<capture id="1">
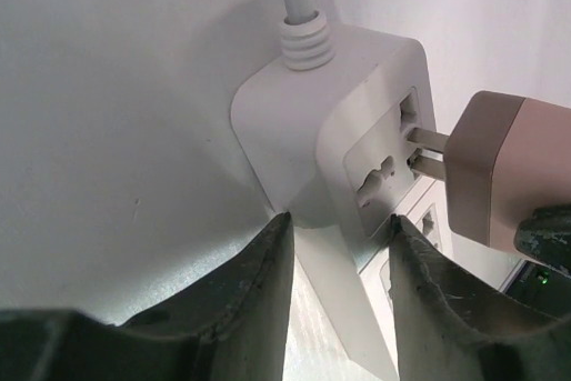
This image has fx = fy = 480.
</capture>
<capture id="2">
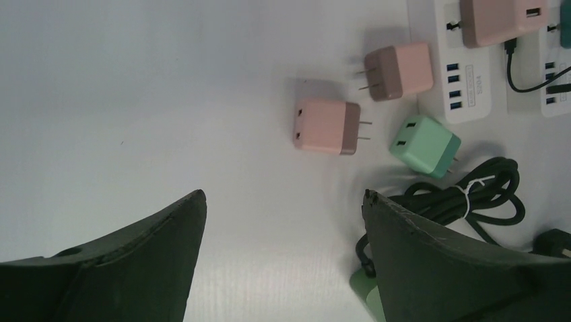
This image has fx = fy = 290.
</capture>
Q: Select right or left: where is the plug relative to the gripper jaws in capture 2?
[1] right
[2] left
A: [1] right
